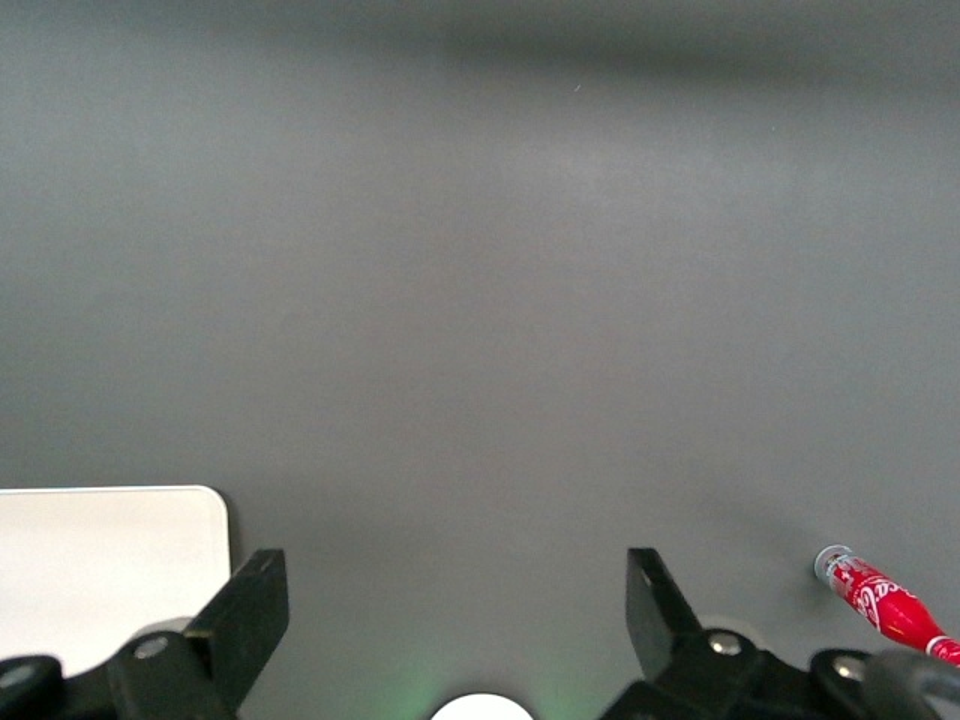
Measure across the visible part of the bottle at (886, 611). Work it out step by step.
Real size ~ 4.9 cm
Edge pixels: (875, 626), (904, 588)
Size in pixels = sqrt((904 - 875)**2 + (626 - 588)**2) = 48 px
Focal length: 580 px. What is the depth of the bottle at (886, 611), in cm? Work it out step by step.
Distance from the camera = focal length * real size / size in pixels = 580 * 4.9 / 48 = 59.2 cm
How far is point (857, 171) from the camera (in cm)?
64.3
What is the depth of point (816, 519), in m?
0.688
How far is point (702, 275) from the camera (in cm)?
65.1
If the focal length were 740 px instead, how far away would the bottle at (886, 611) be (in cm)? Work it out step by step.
Distance from the camera = focal length * real size / size in pixels = 740 * 4.9 / 48 = 75.5 cm
